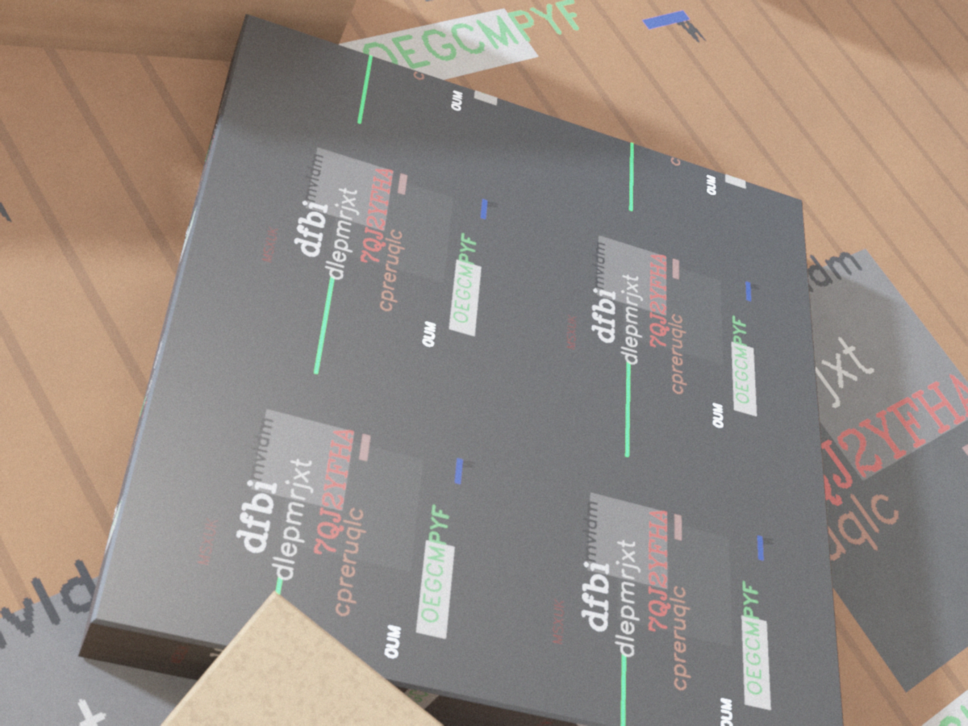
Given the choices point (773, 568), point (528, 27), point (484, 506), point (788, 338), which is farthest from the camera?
point (528, 27)

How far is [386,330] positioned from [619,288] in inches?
2.76

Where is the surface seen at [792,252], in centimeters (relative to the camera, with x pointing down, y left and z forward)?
(-3.2, -9.0, 38.8)

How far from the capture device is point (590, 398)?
333 mm

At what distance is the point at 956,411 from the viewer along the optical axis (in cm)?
41.1

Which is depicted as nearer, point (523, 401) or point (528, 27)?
point (523, 401)

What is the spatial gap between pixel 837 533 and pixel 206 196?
19.2 centimetres

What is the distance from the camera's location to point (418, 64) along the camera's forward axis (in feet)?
1.321

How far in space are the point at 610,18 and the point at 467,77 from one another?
6.8 centimetres

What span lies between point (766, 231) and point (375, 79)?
4.76 inches

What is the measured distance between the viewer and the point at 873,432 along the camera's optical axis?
0.394 m

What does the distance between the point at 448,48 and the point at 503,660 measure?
0.666 feet

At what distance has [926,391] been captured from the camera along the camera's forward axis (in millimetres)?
411

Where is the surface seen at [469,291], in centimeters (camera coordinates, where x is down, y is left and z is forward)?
(-1.8, 0.4, 33.7)

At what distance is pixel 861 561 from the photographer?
0.367 metres

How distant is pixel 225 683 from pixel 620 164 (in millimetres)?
207

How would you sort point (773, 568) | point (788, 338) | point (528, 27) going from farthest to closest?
point (528, 27) → point (788, 338) → point (773, 568)

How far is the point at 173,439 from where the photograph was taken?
0.939 feet

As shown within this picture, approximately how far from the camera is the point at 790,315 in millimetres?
375

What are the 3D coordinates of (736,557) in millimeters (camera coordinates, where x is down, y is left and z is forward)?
(47, -61, 325)

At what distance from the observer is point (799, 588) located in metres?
0.327
